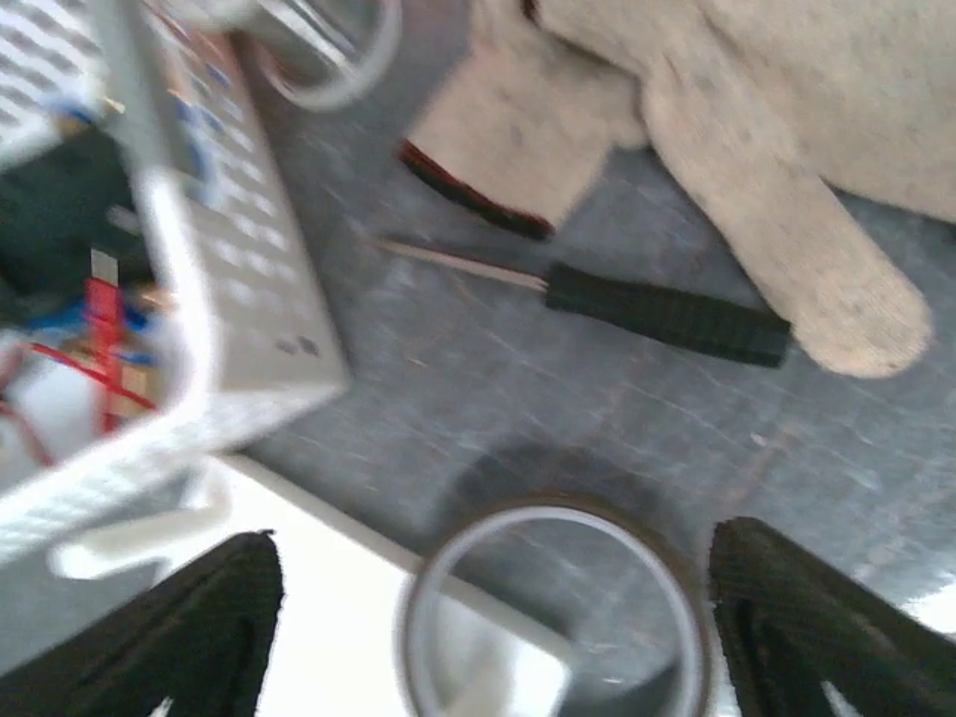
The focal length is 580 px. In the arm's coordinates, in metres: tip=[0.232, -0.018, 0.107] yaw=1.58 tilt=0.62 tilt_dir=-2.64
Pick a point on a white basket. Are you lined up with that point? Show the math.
White basket: pixel (257, 362)
Where the gripper would land if lowered straight down: (582, 475)
Offset right in the image ≈ -0.082 m
Offset up in the image ≈ 0.036 m
Image right, in the arm's axes = (cos(yaw), sin(yaw)) = (cos(1.58), sin(1.58)) = (-0.009, 1.000)
Image up, in the arm's axes = (-sin(yaw), cos(yaw)) = (-1.000, -0.009)
Move = offset right × image right + offset up × image up = -0.082 × (-0.009, 1.000) + 0.036 × (-1.000, -0.009) = (-0.035, -0.082) m
New position = tip + move = (0.232, -0.018) + (-0.035, -0.082) = (0.197, -0.100) m
Distance to move = √((-0.035)² + (-0.082)²) = 0.089 m
Lined up (within 0.02 m)? 0.089 ≥ 0.02, so no
